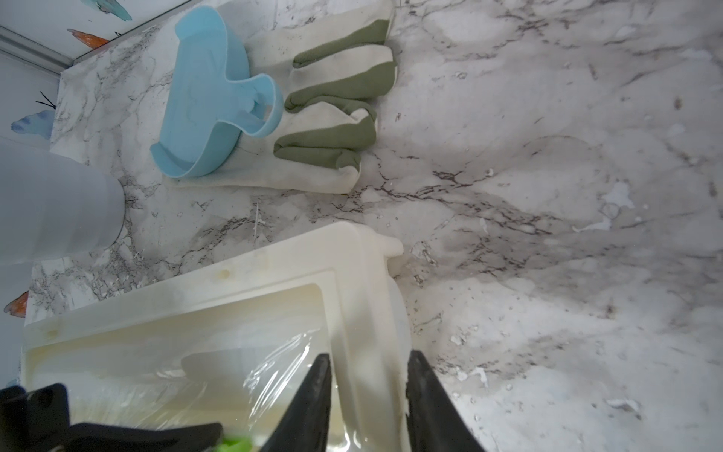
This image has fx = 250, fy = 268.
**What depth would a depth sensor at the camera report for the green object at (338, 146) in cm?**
18.2

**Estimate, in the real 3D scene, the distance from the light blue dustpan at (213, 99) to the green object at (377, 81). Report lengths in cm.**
16.9

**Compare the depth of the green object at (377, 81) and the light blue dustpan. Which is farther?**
light blue dustpan

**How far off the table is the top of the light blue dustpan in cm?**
4.7

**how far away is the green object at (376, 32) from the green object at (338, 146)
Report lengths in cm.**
7.8

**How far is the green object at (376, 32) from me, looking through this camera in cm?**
17.7

